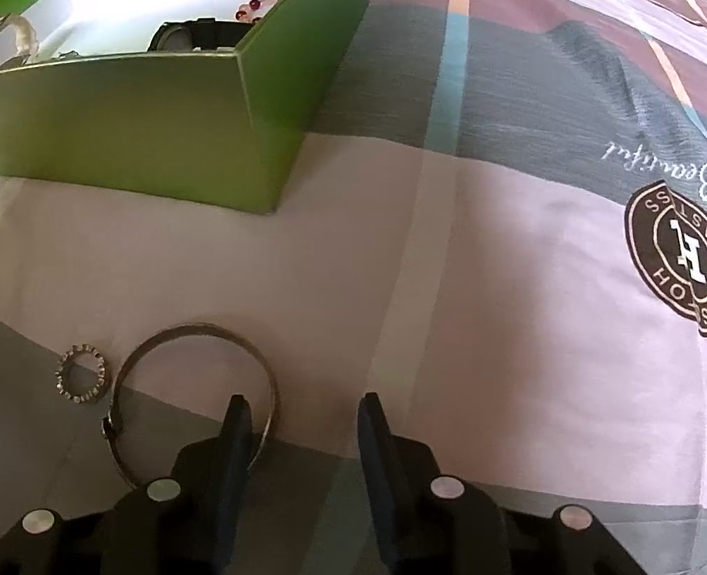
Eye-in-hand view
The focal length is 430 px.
- farther from camera: the spot at [22, 534] than the spot at [643, 168]?
[a] Yes
[b] No
- [b] No
- What's the camera depth reading for the spot at [588, 297]?
[a] 7.4 cm
[b] 64.1 cm
[c] 15.1 cm
[d] 31.2 cm
- [c] 15.1 cm
- Tell me if the spot at [229, 51] is farther away than the spot at [389, 158].
[a] Yes
[b] No
- [b] No
- If I'm looking through this camera, how far away is the spot at [403, 496]?
[a] 7.6 cm
[b] 4.7 cm
- [a] 7.6 cm
